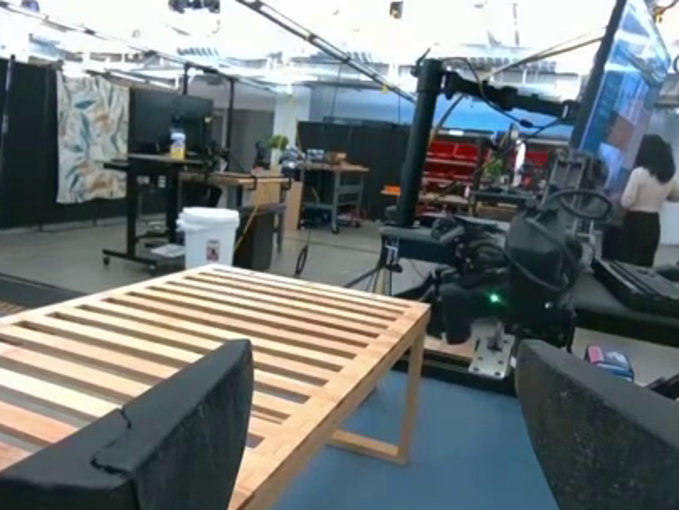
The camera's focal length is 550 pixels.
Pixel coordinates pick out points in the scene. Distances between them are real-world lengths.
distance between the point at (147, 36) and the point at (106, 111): 0.82 meters
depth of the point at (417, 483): 0.52 meters
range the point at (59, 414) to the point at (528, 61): 5.15 meters
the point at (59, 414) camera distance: 0.26 meters
